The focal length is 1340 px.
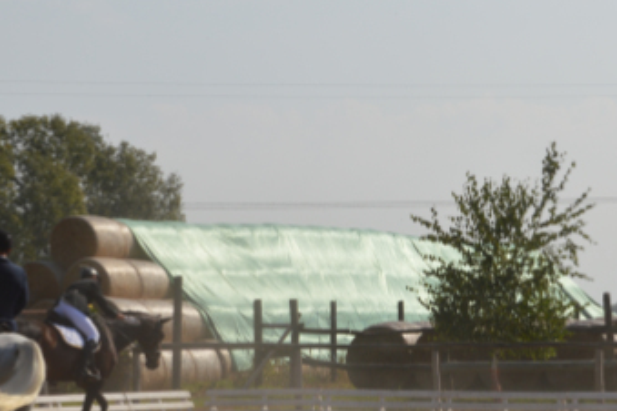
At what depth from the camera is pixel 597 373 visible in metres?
23.2

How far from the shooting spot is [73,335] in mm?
17242

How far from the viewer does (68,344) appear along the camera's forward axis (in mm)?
17348

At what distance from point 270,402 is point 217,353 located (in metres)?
14.6

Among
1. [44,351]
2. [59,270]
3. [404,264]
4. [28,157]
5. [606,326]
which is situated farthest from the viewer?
[28,157]

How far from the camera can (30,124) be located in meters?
69.7

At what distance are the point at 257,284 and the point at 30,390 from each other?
35806 millimetres

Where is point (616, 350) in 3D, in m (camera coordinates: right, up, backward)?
(6.55, -3.07, -28.08)

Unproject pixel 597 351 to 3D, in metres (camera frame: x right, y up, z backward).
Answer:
(5.10, -2.58, -23.27)

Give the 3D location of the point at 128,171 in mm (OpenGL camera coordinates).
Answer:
(-9823, 1811, -73828)

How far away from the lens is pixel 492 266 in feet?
90.9

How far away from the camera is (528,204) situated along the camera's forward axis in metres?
27.8

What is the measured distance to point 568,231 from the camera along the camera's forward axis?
91.5 feet

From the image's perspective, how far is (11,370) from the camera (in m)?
12.3

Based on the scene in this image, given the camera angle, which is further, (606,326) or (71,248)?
(71,248)

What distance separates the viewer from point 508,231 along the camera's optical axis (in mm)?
27653

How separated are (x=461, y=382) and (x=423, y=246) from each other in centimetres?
2777

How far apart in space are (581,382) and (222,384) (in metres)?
11.5

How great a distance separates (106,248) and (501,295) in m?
18.1

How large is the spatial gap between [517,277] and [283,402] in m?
6.01

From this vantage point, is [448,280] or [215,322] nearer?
[448,280]

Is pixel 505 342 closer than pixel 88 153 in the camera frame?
Yes

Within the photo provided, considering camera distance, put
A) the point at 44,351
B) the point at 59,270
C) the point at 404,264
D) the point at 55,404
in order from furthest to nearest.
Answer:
the point at 404,264, the point at 59,270, the point at 55,404, the point at 44,351
